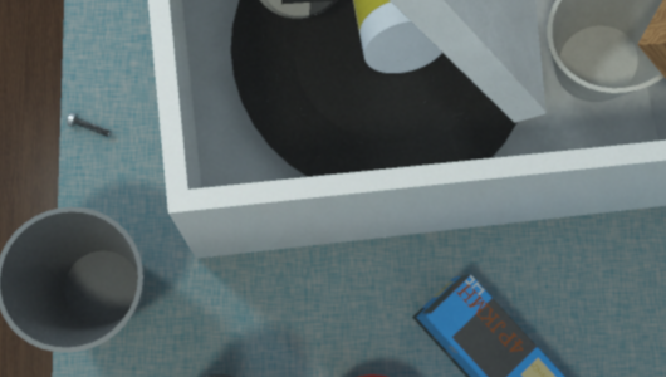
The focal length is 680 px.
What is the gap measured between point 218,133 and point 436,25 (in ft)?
0.808

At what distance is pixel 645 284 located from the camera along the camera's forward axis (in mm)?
567

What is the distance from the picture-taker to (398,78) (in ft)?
1.854

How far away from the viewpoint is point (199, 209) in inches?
12.17

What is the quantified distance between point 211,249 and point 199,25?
19.5cm

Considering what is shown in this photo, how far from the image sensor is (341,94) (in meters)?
0.555

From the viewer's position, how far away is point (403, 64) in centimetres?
39.5

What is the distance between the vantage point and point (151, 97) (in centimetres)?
54.0

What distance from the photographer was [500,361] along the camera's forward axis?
49.7 cm

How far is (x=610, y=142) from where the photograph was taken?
584 mm

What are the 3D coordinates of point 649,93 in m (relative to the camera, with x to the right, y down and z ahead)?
(0.265, -0.079, 0.597)

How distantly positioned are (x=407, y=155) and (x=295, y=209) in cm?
22.0

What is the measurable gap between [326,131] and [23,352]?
2.506 feet

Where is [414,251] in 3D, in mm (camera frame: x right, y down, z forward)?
(64, 50, 546)
